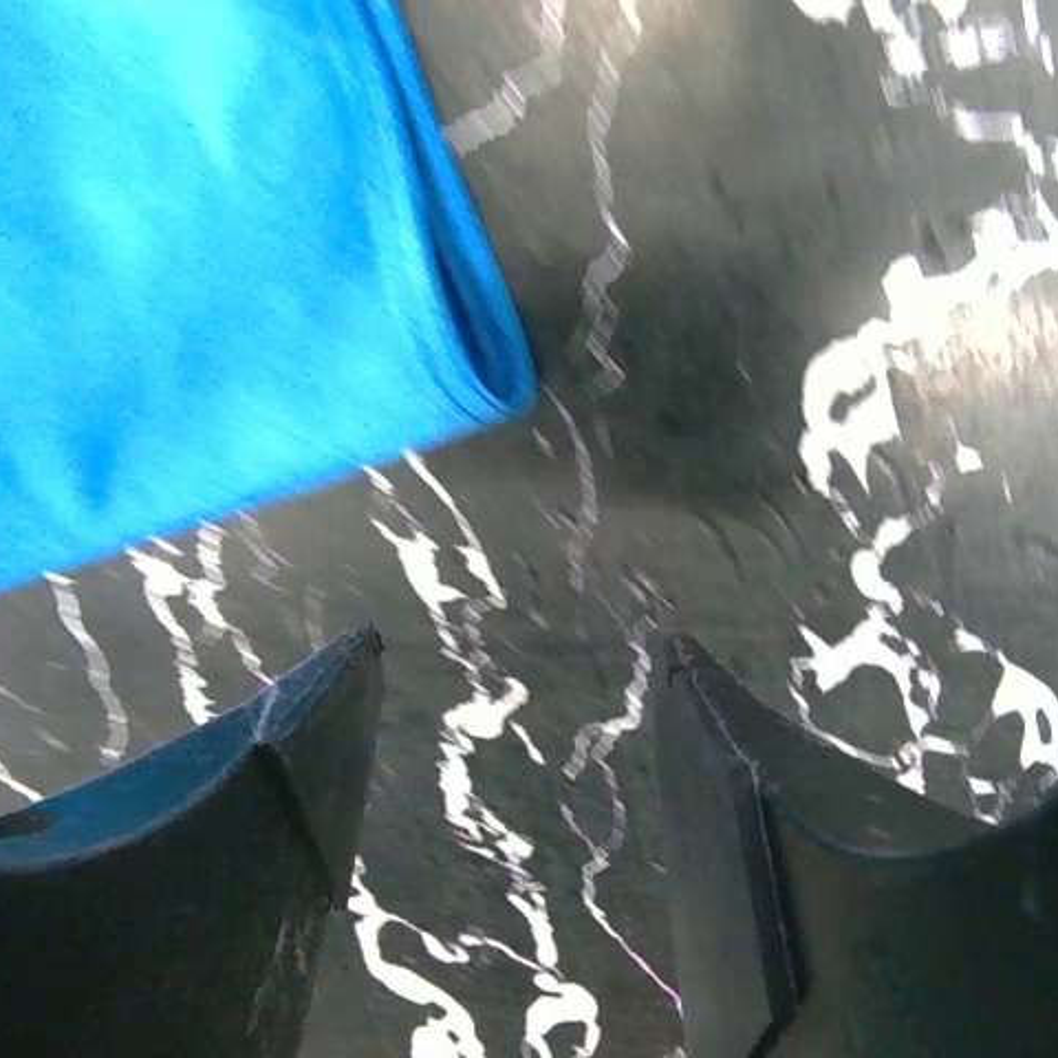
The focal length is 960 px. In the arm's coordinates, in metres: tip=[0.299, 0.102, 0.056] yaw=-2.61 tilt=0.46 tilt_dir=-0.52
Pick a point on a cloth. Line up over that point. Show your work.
Cloth: pixel (60, 274)
Where the gripper would land: (573, 519)
Gap right in the image ≈ -0.103 m
Gap up in the image ≈ 0.044 m
Image right, in the arm's axes = (cos(yaw), sin(yaw)) = (cos(-2.61), sin(-2.61)) = (-0.862, -0.507)
Image up, in the arm's axes = (-sin(yaw), cos(yaw)) = (0.507, -0.862)
Move = gap right · image right + gap up · image up = -0.103 · (-0.862, -0.507) + 0.044 · (0.507, -0.862) = (0.111, 0.014) m
Goal = tip + move = (0.299, 0.102) + (0.111, 0.014) = (0.410, 0.116) m
Length of the move = √(0.111² + 0.014²) = 0.112 m
Lined up before moving (within 0.02 m)? 0.112 ≥ 0.02, so no
